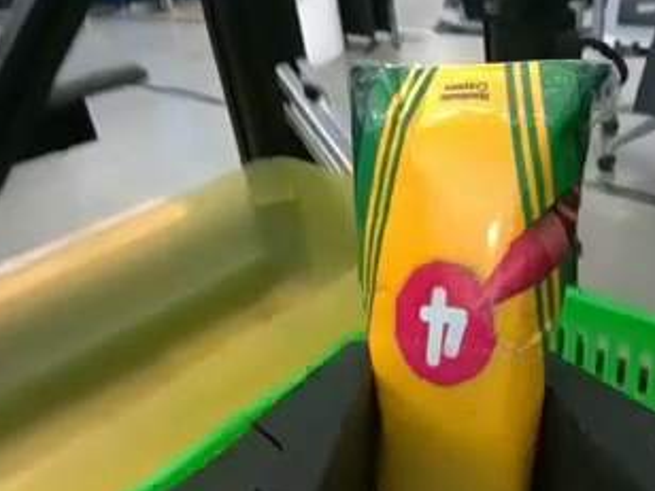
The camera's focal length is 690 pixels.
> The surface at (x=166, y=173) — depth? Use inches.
111.2 in.
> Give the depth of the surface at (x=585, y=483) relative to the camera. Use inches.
2.9 in.
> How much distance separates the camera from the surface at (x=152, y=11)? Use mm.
5463 mm.
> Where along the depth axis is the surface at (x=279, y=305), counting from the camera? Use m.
0.344 m.
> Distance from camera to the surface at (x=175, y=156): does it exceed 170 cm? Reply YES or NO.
YES.
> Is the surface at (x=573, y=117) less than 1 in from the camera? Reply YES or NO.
NO.
